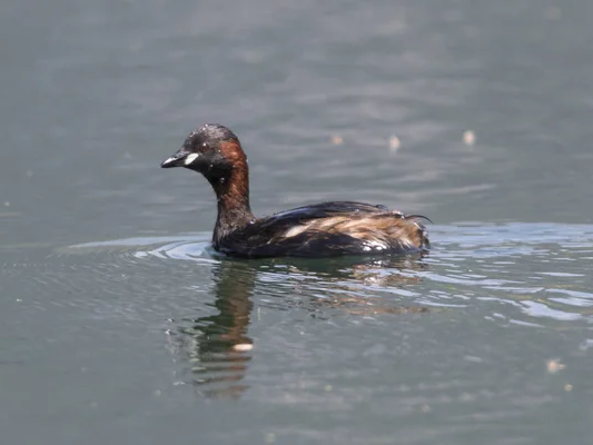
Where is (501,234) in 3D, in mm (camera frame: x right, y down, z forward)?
(1814, 104, 12303)

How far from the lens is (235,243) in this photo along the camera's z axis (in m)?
12.0

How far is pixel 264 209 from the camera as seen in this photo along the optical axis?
14762mm

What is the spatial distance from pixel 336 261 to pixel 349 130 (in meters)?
7.44

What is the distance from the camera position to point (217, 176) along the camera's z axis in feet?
41.5

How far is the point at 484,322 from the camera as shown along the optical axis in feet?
28.7

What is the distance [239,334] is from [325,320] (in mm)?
571

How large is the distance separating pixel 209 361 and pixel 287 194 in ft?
23.8

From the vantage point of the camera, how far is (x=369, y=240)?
37.8ft

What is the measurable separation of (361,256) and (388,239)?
28 centimetres

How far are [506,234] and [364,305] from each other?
10.7 feet

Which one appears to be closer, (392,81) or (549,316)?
(549,316)

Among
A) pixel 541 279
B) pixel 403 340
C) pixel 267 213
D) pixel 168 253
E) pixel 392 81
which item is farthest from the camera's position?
pixel 392 81

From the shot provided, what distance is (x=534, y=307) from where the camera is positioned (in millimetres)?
9094

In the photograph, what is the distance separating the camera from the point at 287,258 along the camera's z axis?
11.6 metres

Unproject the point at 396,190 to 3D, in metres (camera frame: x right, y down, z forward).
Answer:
(1.08, -0.34, 15.05)

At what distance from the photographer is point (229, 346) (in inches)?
335

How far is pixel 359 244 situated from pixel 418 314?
2.53 meters

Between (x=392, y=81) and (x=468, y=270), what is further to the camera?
(x=392, y=81)

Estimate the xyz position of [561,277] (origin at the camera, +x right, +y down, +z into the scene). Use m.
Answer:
(1.94, 0.40, 10.16)

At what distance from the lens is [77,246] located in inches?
497

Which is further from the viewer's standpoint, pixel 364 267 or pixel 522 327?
pixel 364 267

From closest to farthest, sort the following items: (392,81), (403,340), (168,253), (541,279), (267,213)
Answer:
(403,340) → (541,279) → (168,253) → (267,213) → (392,81)
